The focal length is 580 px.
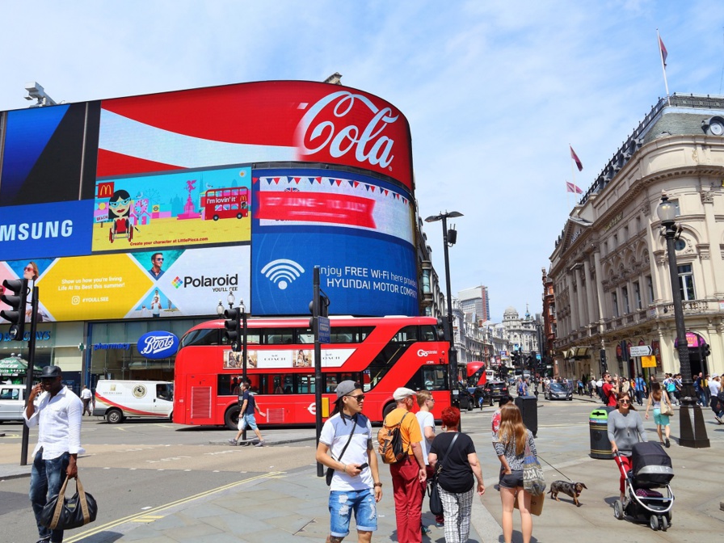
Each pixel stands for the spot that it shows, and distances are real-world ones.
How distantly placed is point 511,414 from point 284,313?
1318 inches

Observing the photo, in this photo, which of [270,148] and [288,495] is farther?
[270,148]

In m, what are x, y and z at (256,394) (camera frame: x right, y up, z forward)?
(-4.31, -5.03, 23.50)

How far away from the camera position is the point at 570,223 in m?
71.4

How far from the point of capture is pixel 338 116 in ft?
141

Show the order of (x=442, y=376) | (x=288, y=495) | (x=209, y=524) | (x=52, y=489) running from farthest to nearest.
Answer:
(x=442, y=376), (x=288, y=495), (x=209, y=524), (x=52, y=489)

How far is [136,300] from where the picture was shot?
40.5 meters

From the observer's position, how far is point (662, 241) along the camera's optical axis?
44265 millimetres

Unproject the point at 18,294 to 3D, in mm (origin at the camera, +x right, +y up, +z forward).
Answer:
(-7631, -511, 12703)

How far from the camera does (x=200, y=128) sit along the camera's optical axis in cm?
4258

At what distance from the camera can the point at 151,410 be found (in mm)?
29488

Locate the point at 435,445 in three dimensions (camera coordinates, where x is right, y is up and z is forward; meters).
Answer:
(0.75, -1.77, 5.86)

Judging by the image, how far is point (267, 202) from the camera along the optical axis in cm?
4027

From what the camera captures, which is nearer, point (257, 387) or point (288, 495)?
point (288, 495)

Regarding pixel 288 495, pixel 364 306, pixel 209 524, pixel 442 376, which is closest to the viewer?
pixel 209 524

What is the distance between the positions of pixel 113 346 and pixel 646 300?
137ft

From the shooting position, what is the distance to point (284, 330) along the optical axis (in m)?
23.9

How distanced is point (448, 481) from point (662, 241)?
44.7 metres

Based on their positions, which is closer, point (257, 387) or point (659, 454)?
point (659, 454)

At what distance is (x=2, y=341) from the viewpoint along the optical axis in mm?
43409

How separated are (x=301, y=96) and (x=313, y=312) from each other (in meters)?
33.7

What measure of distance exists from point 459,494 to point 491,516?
2.10 meters

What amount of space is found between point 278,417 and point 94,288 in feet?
79.3
